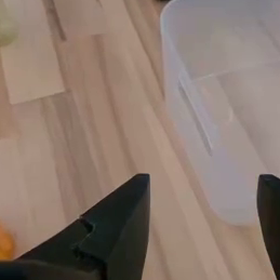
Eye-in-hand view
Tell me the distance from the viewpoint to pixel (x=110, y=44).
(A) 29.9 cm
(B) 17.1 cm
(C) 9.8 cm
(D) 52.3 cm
A
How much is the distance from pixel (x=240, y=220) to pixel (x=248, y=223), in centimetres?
0.5 cm
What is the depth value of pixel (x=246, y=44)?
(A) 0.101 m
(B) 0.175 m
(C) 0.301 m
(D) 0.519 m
C
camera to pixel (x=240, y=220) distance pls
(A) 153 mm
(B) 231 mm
B
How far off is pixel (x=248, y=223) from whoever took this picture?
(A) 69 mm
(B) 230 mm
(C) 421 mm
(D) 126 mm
B
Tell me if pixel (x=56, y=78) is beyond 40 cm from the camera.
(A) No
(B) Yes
A
